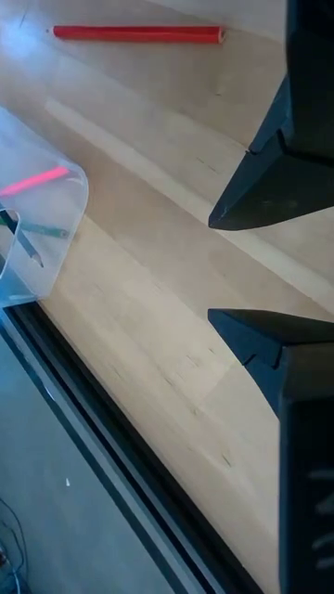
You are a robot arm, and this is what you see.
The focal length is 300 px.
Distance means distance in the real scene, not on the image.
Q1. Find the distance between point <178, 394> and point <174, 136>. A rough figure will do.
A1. 17 centimetres

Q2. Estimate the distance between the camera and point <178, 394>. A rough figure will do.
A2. 20 centimetres

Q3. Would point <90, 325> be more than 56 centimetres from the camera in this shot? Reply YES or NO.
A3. NO

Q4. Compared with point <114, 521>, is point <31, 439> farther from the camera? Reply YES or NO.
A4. YES

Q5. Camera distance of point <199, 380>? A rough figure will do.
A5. 19 centimetres

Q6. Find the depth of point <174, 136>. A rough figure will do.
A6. 19 centimetres

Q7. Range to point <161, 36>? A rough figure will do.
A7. 19 centimetres

